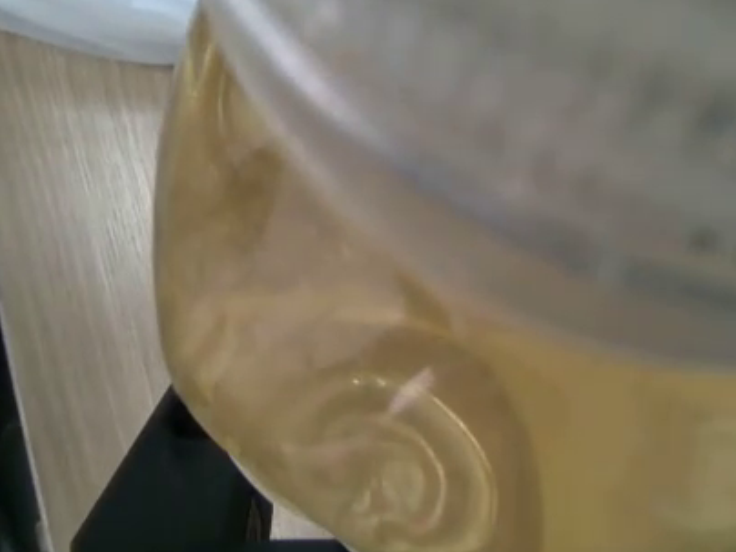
Input: Can you tell if point x=81, y=498 is closer to the camera than point x=115, y=241?
(a) No
(b) Yes
Output: (b) Yes
Input: Where along the depth axis is point x=15, y=8, counting from the camera?
(a) 11 cm
(b) 21 cm
(c) 39 cm
Output: (c) 39 cm
Input: What's the distance to point x=13, y=467 from the camera position?
(a) 190 cm
(b) 92 cm
Output: (b) 92 cm
Input: Estimate how far from the lens point x=104, y=379 is.
(a) 37 cm
(b) 21 cm
Output: (a) 37 cm
Input: What's the straight distance from point x=115, y=241 over to point x=104, y=379?
(a) 2 cm
(b) 9 cm
(c) 5 cm
(d) 3 cm
Output: (b) 9 cm
Input: camera to point x=161, y=20 distance pls
(a) 19 cm
(b) 41 cm
Output: (b) 41 cm
Input: Estimate the distance between the camera and point x=112, y=438.
(a) 36 cm
(b) 74 cm
(c) 51 cm
(d) 106 cm
Output: (a) 36 cm
